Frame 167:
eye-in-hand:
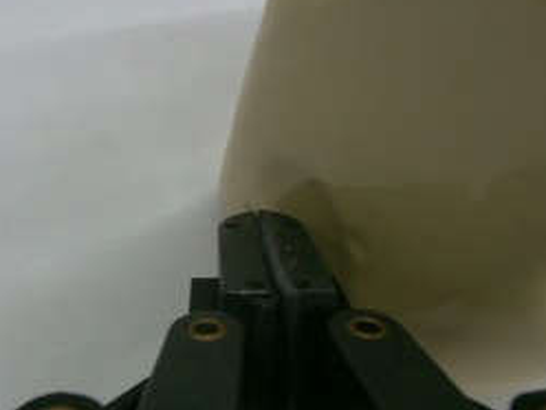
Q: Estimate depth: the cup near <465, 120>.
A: 7.1 centimeters
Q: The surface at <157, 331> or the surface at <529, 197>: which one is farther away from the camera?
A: The surface at <157, 331>
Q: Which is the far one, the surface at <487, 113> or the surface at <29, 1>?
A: The surface at <29, 1>
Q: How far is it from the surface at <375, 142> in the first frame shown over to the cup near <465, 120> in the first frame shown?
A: 1.5 centimeters
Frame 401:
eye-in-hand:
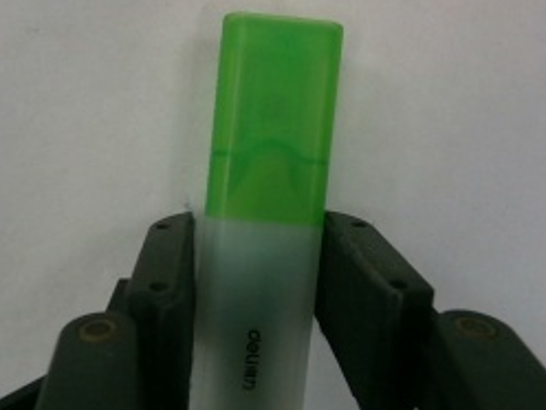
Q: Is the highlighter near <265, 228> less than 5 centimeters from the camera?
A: No
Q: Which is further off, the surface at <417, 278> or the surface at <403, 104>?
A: The surface at <403, 104>
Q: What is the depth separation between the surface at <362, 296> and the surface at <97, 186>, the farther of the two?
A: 3.0 centimeters
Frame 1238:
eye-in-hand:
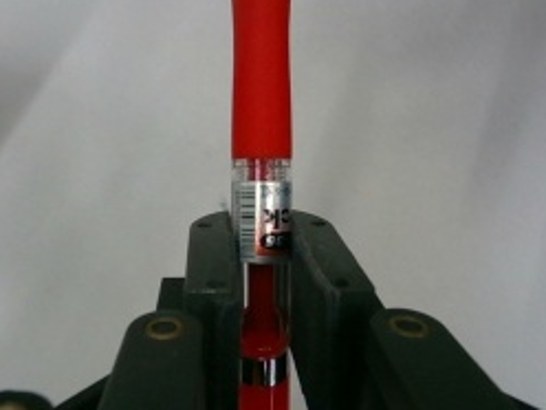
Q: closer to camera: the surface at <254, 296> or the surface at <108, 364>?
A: The surface at <254, 296>
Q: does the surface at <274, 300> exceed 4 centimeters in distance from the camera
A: Yes
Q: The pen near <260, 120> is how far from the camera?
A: 10.3 centimeters
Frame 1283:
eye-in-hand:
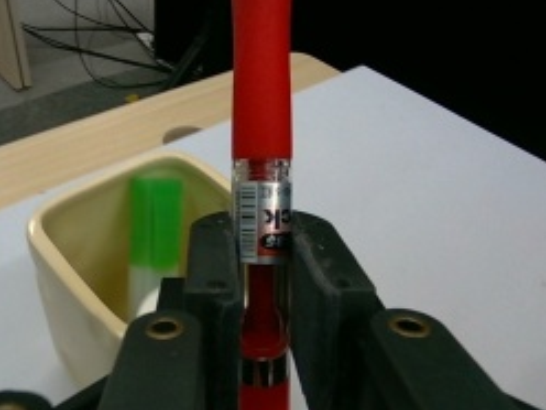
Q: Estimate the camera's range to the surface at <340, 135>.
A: 46.2 centimeters
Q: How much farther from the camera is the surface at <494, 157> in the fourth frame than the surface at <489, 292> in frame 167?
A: 38.9 centimeters
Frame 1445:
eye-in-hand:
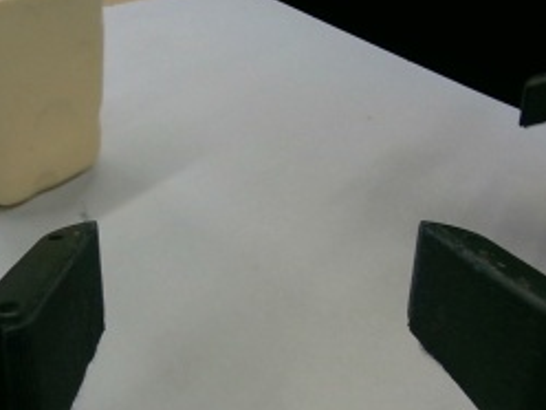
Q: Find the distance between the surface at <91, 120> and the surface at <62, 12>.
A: 6.4 centimeters
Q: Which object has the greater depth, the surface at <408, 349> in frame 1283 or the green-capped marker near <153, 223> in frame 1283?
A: The green-capped marker near <153, 223> in frame 1283
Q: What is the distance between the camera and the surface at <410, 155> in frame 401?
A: 11.3 centimeters
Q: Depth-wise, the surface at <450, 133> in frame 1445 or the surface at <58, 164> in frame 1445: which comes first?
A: The surface at <58, 164> in frame 1445
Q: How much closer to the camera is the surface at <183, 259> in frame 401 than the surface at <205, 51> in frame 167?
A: 11.0 centimeters
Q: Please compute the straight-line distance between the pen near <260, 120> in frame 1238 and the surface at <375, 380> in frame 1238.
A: 5.7 centimeters
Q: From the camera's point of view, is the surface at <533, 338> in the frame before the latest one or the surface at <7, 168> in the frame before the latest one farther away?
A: The surface at <7, 168> in the frame before the latest one
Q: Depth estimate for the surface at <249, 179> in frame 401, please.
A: 8.3 centimeters
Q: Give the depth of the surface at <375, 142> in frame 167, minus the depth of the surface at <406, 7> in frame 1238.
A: -16.8 centimeters
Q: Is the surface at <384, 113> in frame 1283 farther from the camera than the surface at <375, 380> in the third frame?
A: Yes
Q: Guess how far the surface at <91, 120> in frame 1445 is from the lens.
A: 24.9 centimeters
